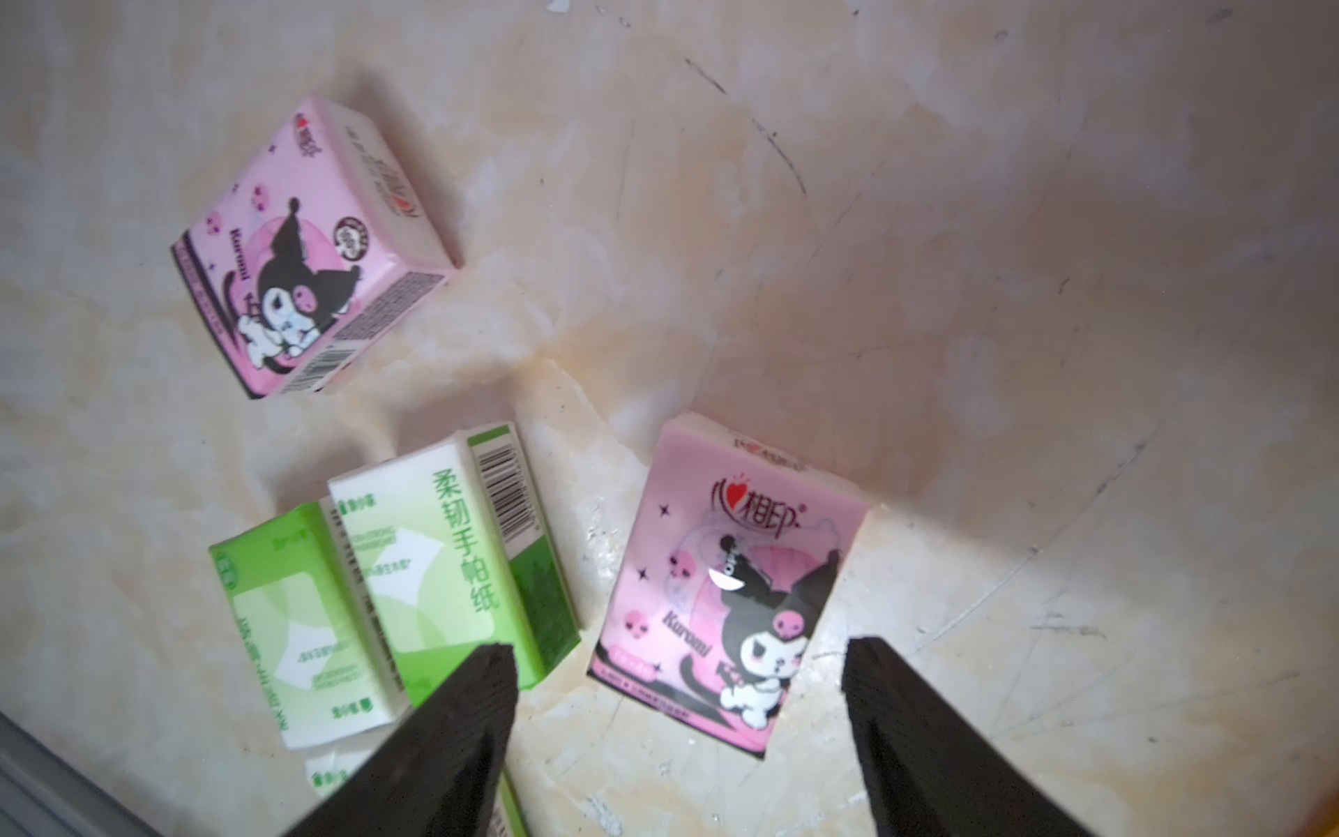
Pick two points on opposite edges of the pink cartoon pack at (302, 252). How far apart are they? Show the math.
Real span ≈ 7.8 cm
Edges: (211, 332), (400, 168)
Apparent span = sqrt((400 - 211)^2 + (332 - 168)^2) = 250 px
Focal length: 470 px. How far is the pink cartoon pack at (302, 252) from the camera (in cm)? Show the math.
Distance = focal length * real span / apparent span = 470 * 7.8 / 250 = 14.7 cm
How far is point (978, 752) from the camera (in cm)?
6.6
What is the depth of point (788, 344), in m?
0.134
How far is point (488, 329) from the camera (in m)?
0.156
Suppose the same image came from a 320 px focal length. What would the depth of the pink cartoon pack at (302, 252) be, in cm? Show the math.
Distance = focal length * real span / apparent span = 320 * 7.8 / 250 = 10.0 cm
